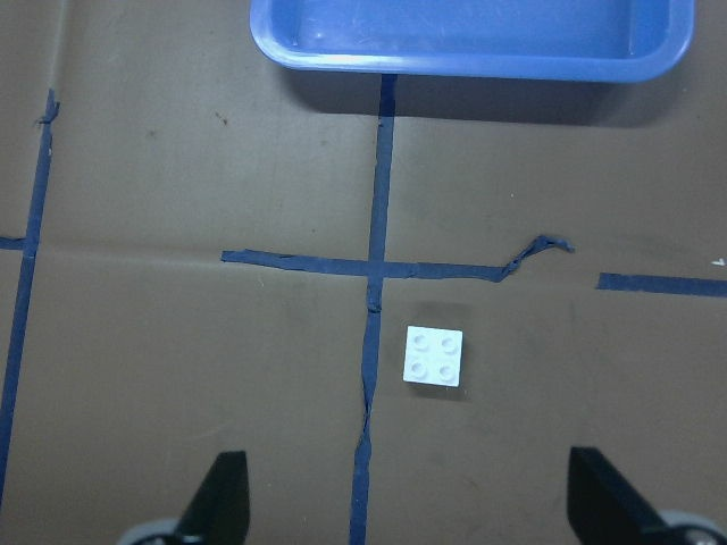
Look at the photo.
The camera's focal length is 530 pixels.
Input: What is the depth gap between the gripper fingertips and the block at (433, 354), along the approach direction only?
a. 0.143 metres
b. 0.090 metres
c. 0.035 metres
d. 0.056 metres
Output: a.
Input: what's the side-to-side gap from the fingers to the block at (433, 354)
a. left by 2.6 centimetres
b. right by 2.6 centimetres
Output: b.
